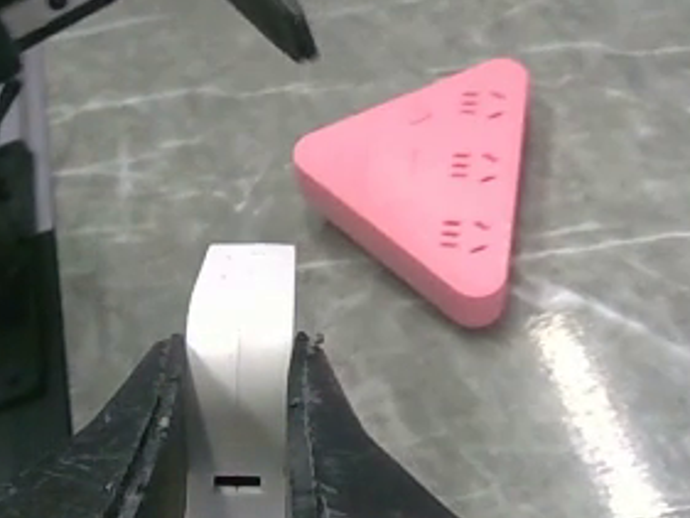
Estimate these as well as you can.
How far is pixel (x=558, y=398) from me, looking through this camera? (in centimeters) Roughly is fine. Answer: about 45 centimeters
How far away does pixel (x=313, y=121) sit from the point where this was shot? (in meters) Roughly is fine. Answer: about 0.59 meters
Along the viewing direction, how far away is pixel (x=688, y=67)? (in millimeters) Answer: about 535 millimeters
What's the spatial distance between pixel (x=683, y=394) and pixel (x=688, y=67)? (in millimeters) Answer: about 194 millimeters
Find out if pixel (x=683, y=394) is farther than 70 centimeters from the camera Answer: no
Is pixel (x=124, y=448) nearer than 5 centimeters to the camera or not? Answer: no
